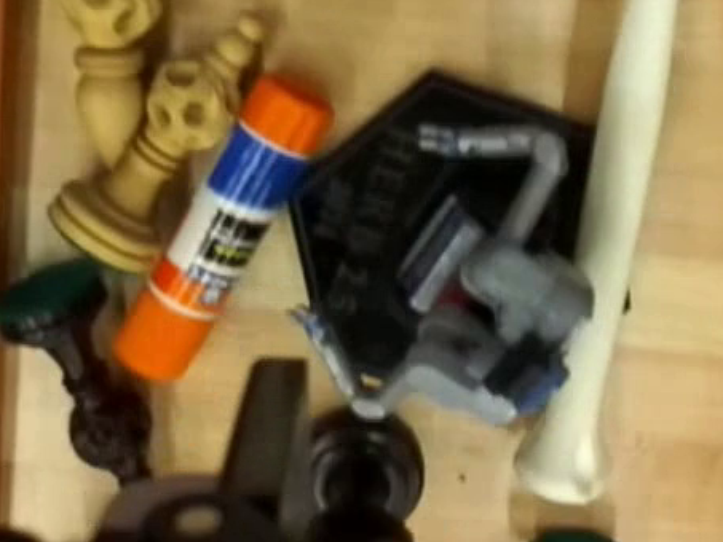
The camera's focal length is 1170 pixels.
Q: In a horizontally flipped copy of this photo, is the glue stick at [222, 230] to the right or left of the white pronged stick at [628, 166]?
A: right
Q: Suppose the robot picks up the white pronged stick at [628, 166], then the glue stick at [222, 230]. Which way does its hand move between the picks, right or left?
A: left
